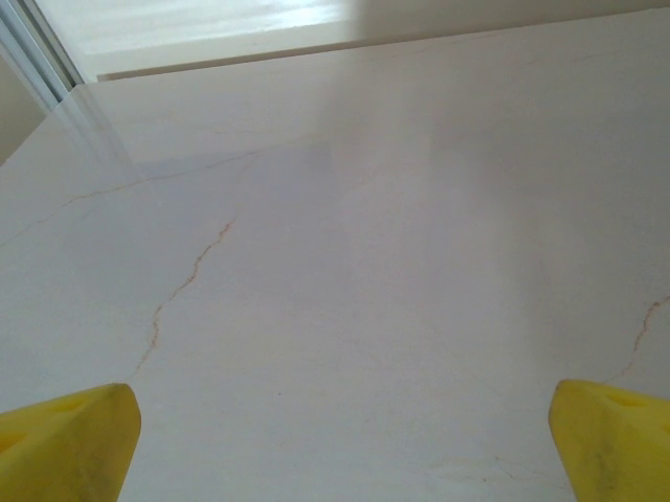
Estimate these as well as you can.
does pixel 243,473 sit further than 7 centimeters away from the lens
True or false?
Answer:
true
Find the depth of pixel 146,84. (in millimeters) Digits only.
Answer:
398
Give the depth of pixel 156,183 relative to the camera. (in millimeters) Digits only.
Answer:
284
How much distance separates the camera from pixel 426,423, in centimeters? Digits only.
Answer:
15.4
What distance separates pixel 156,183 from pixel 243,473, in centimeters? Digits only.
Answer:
20.6
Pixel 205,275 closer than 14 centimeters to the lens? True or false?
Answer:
false
